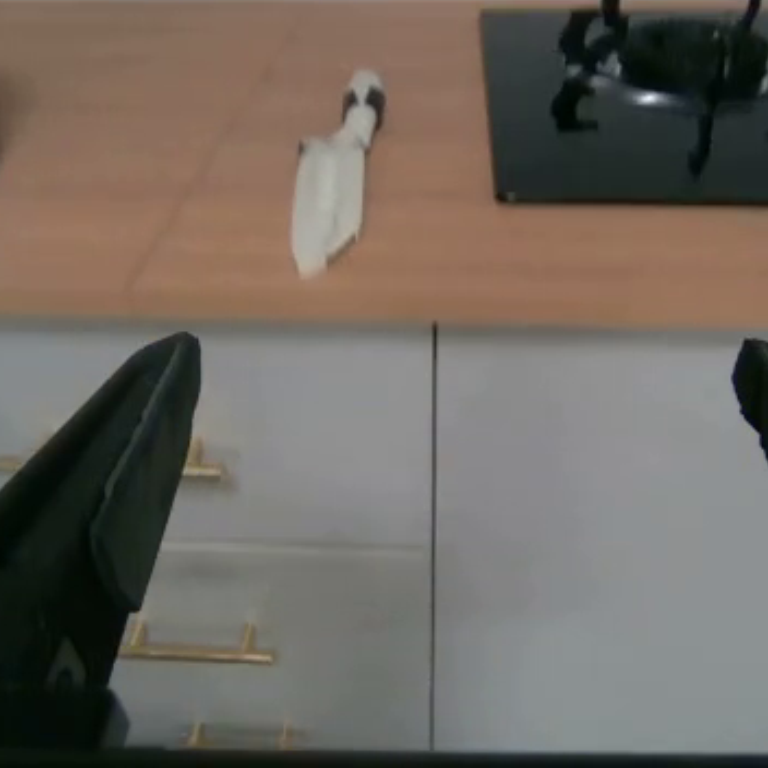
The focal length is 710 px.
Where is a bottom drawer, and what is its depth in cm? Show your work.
Location: (332, 603)
Edge pixels: (143, 647), (429, 651)
Span in the image = √((429 − 143)² + (651 − 647)²) = 286 px
Physical span ≈ 25.0 cm
Depth = focal length × physical span / span in the image = 710 × 25.0 / 286 = 62.1 cm
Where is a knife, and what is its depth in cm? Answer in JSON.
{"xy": [328, 197], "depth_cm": 40.1}
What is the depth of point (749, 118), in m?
0.49
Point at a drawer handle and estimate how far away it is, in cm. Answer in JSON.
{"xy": [245, 655], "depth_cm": 59.0}
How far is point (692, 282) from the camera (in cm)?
35.5
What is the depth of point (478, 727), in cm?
78.3
